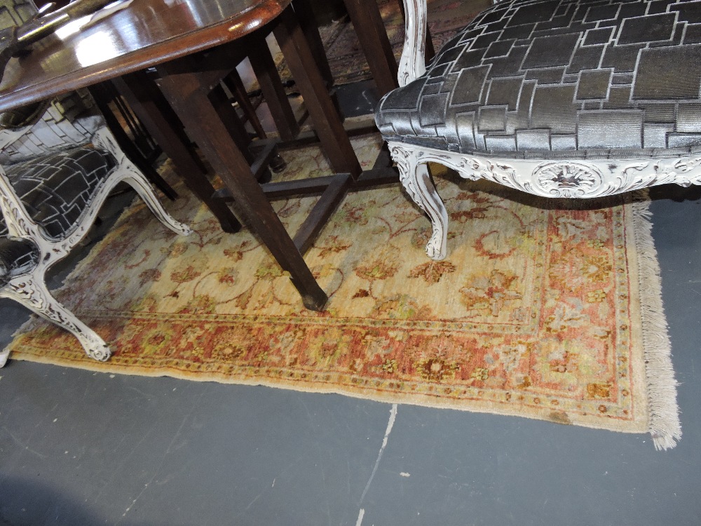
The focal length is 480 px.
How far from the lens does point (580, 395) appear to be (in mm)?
1047

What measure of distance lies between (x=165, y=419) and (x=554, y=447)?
1024 mm

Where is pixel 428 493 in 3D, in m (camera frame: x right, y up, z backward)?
(0.17, -0.49, -1.02)

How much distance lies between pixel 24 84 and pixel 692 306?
61.0 inches

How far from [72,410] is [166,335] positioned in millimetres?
352

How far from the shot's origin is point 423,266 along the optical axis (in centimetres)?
145

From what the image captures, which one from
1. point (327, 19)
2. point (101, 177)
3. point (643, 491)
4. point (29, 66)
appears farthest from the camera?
point (327, 19)

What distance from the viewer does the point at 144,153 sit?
2.53 meters

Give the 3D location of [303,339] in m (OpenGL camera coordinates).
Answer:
(-0.14, -0.22, -1.39)

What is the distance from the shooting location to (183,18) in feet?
3.09

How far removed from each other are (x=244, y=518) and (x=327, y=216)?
2.93 feet

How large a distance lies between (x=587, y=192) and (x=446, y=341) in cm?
51

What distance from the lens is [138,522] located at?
1.18 metres

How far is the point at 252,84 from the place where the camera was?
10.2 feet

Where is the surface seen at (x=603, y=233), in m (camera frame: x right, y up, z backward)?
(0.71, 0.08, -1.35)

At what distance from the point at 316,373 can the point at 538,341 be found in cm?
57

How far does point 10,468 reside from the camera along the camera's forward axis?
1.41 metres

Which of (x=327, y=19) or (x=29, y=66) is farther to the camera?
(x=327, y=19)

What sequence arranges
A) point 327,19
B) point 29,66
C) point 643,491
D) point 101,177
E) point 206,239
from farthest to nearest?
point 327,19
point 206,239
point 101,177
point 29,66
point 643,491

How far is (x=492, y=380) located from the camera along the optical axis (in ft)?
3.71

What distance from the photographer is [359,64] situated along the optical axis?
9.27 ft

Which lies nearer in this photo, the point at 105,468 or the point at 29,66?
the point at 29,66
